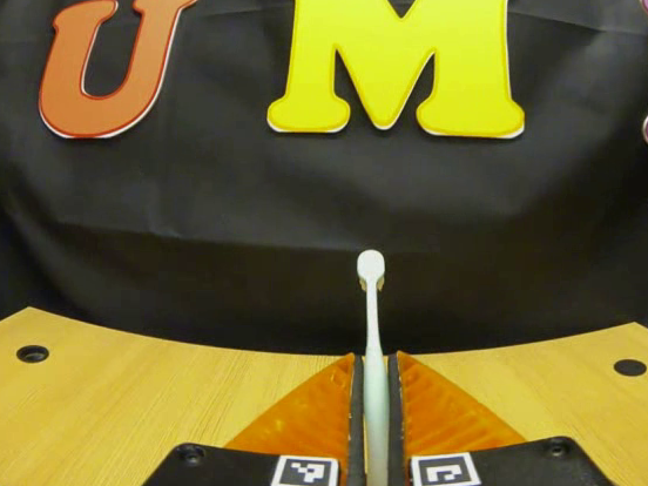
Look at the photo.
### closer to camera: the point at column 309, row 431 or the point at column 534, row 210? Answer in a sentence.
That's the point at column 309, row 431.

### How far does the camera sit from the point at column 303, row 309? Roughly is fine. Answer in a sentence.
The point at column 303, row 309 sits about 501 mm away.

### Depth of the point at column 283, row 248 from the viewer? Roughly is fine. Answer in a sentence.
It's 474 mm away.

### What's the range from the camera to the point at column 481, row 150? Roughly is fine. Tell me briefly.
422 mm or so.

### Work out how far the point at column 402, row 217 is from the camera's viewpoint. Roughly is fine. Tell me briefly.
452 mm or so.

